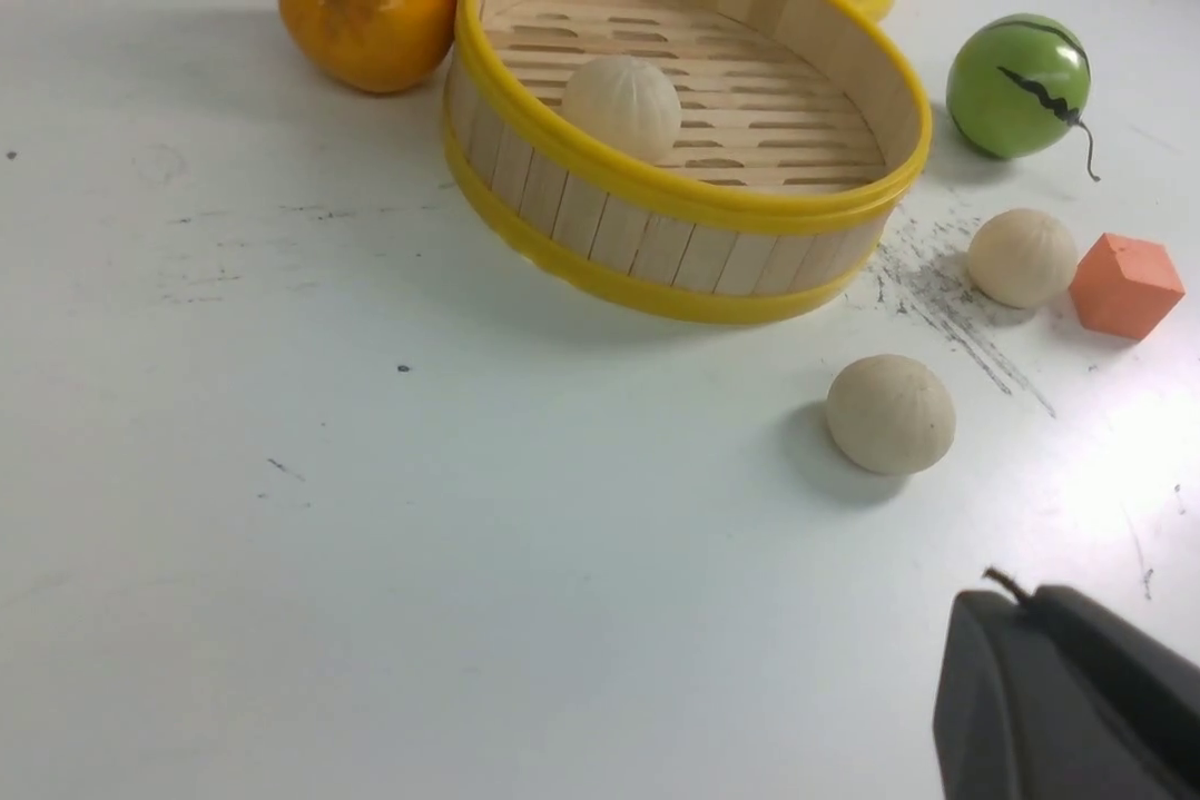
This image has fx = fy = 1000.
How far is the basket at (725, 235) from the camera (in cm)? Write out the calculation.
Actual span ≈ 21.2 cm
Edges: (448, 161), (924, 161)
Apparent span = 924 − 448 = 476 px
Distance from the camera = focal length × actual span ÷ apparent span = 1000 × 21.2 ÷ 476 = 44.5 cm
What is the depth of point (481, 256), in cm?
43.5
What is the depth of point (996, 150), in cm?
57.6
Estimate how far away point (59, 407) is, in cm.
33.8
